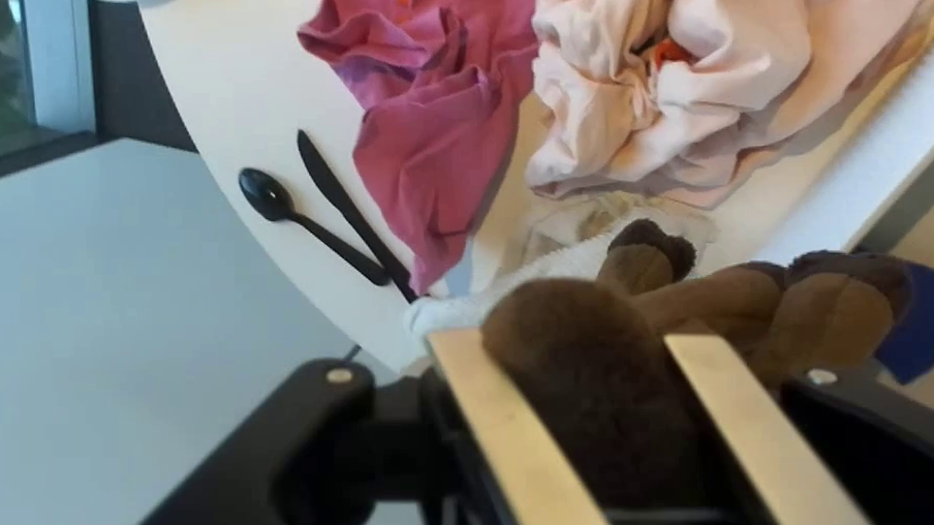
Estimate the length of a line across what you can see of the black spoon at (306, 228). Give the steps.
True size: about 14.3 cm
Endpoints: (240, 173), (370, 281)
Apparent size = sqrt((370 - 240)^2 + (281 - 173)^2) = 169 px
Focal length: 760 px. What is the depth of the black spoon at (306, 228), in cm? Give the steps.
Distance from the camera = focal length * true size / apparent size = 760 * 14.3 / 169 = 64.3 cm
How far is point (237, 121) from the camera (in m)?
0.631
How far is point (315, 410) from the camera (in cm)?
11.0
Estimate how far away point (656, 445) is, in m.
0.112
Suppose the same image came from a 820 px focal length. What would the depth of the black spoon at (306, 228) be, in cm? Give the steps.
Distance from the camera = focal length * true size / apparent size = 820 * 14.3 / 169 = 69.4 cm
